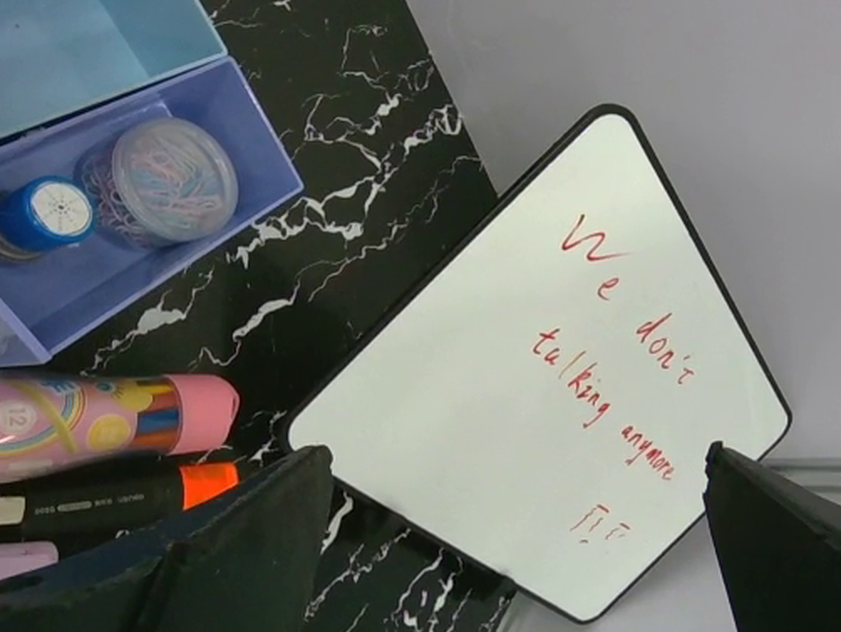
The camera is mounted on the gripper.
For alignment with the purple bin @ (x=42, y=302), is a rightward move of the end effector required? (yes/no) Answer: no
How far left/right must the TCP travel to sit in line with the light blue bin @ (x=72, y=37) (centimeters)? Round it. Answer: The lateral move that lines the hand up with the light blue bin @ (x=72, y=37) is 23 centimeters left.
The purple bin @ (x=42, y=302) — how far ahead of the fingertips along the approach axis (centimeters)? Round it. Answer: Looking down the gripper's axis, the fingertips are behind the purple bin @ (x=42, y=302) by 15 centimeters.
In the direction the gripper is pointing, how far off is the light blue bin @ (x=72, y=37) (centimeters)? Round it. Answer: The forward offset of the light blue bin @ (x=72, y=37) from the gripper's fingertips along the tool axis is 27 centimeters.
